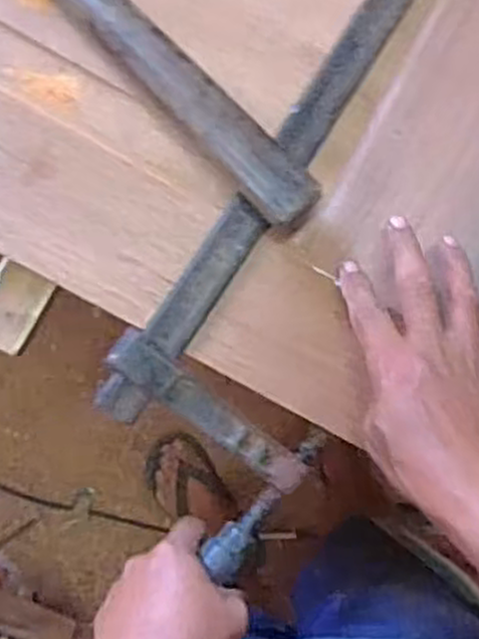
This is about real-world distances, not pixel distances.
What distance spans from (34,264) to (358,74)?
10.38 inches

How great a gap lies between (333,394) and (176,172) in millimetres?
190

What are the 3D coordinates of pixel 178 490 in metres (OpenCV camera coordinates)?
(-0.101, 0.286, 1.340)

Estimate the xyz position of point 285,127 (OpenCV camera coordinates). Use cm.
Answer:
(3.2, -13.3, 53.9)

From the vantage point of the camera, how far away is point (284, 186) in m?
0.51

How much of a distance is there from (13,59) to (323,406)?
322 millimetres

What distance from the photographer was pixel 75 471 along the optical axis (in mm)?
1347

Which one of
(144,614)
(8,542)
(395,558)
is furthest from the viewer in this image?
(8,542)

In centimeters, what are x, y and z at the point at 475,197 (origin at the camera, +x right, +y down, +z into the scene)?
(17.2, -8.9, 56.0)

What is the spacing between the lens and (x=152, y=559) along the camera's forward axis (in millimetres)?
541

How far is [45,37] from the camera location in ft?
1.79

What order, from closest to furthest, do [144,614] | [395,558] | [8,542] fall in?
[144,614]
[395,558]
[8,542]

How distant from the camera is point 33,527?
1.33 m

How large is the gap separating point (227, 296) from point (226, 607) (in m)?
0.20

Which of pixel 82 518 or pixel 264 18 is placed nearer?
pixel 264 18

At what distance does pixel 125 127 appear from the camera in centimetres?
54.6

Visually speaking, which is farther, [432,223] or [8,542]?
[8,542]

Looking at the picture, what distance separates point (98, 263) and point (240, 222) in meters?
0.10

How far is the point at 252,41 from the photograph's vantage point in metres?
0.55

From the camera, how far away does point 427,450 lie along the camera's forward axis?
1.498 feet

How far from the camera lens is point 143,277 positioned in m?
0.54

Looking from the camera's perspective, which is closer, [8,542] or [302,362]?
[302,362]

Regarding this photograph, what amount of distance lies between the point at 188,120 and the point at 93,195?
0.09 m
